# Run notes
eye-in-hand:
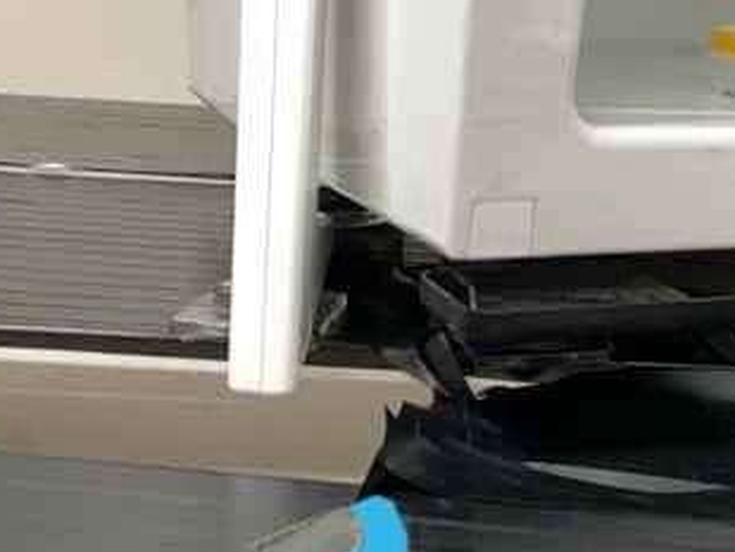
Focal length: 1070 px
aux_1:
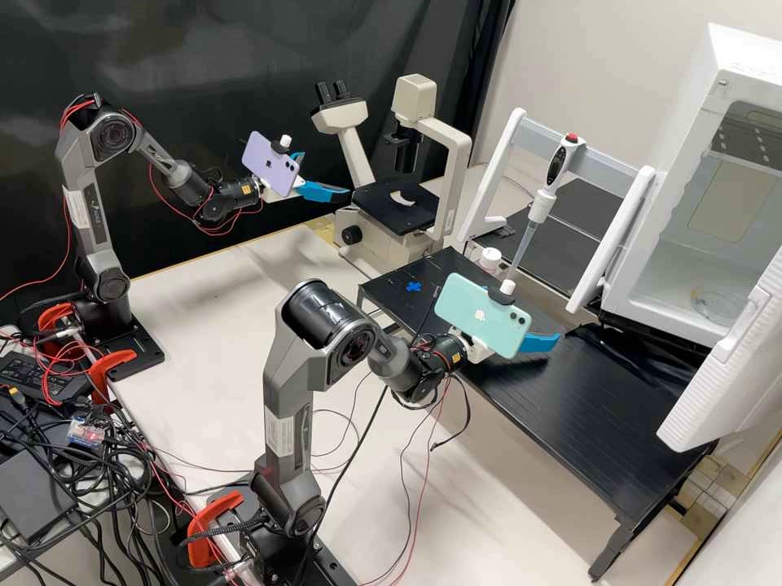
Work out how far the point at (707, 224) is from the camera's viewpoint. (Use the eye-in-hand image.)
Approximately 12.1 in.
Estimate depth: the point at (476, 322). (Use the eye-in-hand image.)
The camera is 11.5 in from the point at (476, 322).
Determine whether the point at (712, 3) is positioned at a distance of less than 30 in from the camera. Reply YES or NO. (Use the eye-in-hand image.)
YES
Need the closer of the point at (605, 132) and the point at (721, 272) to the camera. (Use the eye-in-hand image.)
It's the point at (605, 132).
